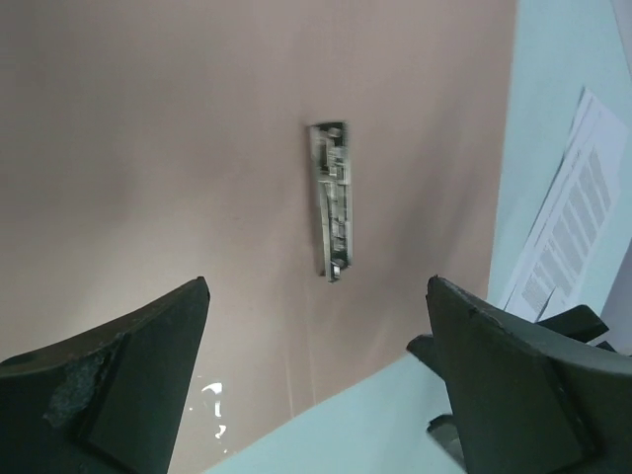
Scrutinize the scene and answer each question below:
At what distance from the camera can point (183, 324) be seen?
0.122 metres

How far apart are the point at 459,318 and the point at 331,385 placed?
19.9cm

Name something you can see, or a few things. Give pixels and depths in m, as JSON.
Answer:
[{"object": "folder", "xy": [168, 148], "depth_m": 0.179}, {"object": "slim metal clip", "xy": [331, 203], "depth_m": 0.250}]

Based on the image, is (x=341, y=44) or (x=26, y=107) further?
(x=341, y=44)

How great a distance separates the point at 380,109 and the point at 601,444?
0.231 meters

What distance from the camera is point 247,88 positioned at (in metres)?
0.197

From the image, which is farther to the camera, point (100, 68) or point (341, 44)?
point (341, 44)

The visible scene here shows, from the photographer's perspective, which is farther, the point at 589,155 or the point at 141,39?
the point at 589,155

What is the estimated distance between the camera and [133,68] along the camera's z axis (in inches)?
6.43

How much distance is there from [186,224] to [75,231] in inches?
1.90

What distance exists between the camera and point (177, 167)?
0.603 feet

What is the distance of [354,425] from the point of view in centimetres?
32.1

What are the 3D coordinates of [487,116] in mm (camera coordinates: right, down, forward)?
(149, -111, 336)

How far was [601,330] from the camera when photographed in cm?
23.5

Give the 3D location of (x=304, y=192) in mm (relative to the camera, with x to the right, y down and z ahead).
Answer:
(-8, -30, 235)

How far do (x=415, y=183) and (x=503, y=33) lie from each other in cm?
15.9

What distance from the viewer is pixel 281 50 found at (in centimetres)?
20.5

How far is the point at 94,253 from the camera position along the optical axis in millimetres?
170
